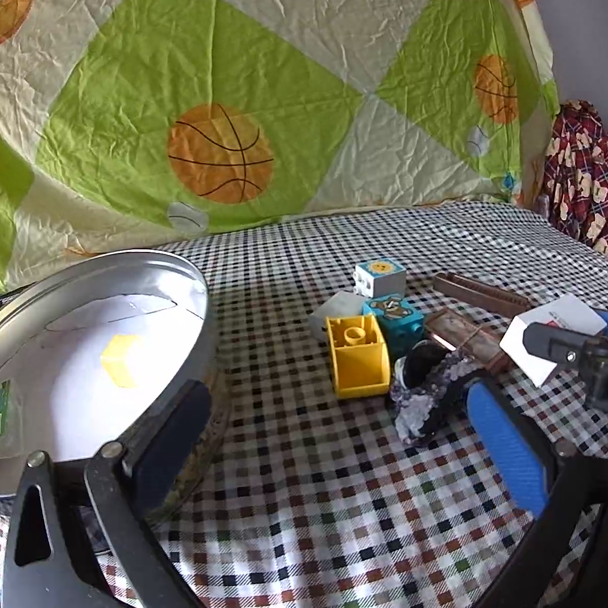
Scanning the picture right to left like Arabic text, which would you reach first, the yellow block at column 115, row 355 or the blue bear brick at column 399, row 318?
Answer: The blue bear brick
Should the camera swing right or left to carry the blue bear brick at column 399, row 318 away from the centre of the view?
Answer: Left
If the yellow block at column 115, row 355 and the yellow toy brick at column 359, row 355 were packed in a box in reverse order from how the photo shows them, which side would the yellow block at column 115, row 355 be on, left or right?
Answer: Right
